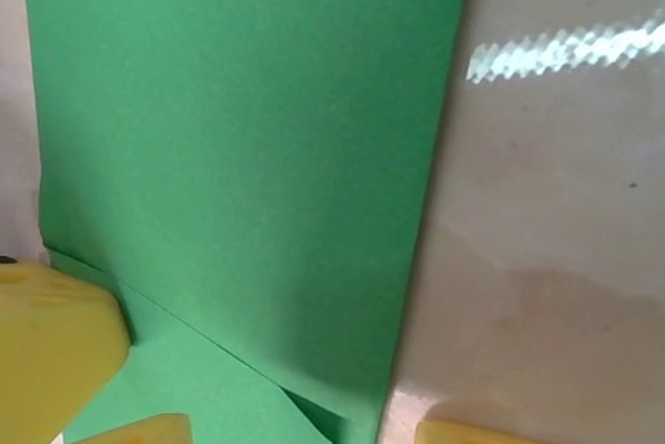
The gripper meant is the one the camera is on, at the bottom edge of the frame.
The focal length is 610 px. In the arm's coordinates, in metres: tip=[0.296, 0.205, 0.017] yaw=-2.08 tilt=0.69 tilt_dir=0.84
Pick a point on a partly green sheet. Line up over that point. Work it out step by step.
Partly green sheet: at (243, 2)
Going straight down, the gripper lands at: (338, 416)
Gap right in the image: about -0.016 m
Gap up in the image: about 0.064 m
Image right, in the arm's axes = (cos(yaw), sin(yaw)) = (cos(-2.08), sin(-2.08)) = (-0.487, -0.873)
Image up, in the arm's axes = (-sin(yaw), cos(yaw)) = (0.873, -0.487)
Move = gap right * image right + gap up * image up = -0.016 * (-0.487, -0.873) + 0.064 * (0.873, -0.487) = (0.064, -0.017) m
Goal = tip + move = (0.296, 0.205) + (0.064, -0.017) = (0.360, 0.188) m
Length of the move = sqrt(0.064^2 + (-0.017)^2) = 0.066 m
Lined up before the move (within 0.02 m)? 0.066 >= 0.02, so no
